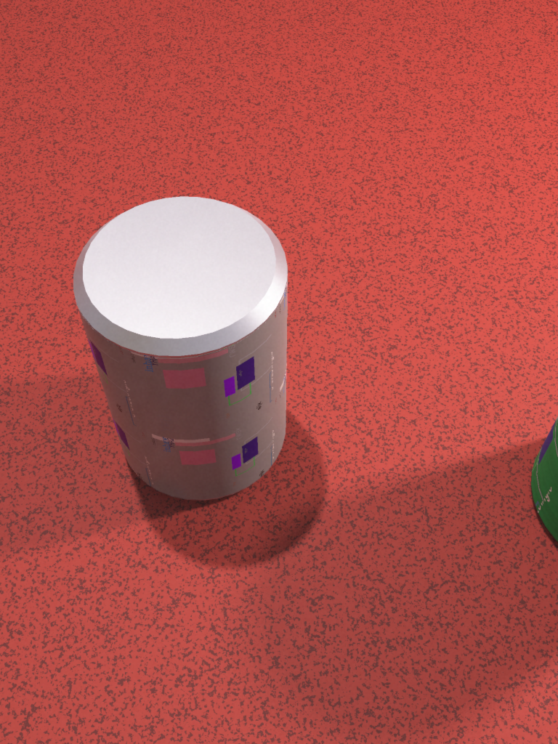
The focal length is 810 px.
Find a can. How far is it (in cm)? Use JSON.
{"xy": [189, 341], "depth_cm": 25.7}
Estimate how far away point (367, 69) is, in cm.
52.5
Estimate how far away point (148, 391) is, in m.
0.276
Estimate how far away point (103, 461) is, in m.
0.356
